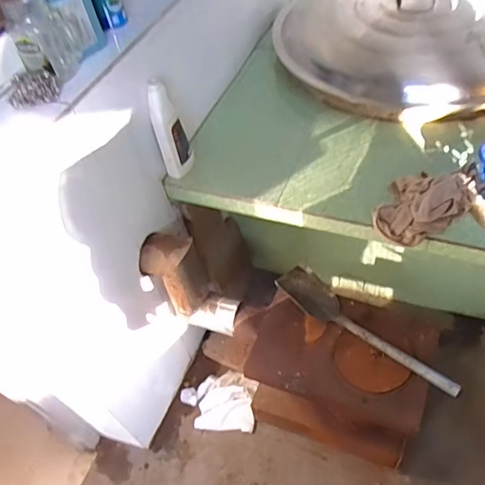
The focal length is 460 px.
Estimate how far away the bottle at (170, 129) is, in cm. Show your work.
Edge pixels: (153, 80), (183, 175)
Physical size ≈ 21.4 cm
Apparent size = √((183 − 153)² + (175 − 80)²) = 100 px
Distance from the camera = focal length × physical size ÷ apparent size = 460 × 21.4 ÷ 100 = 98.4 cm
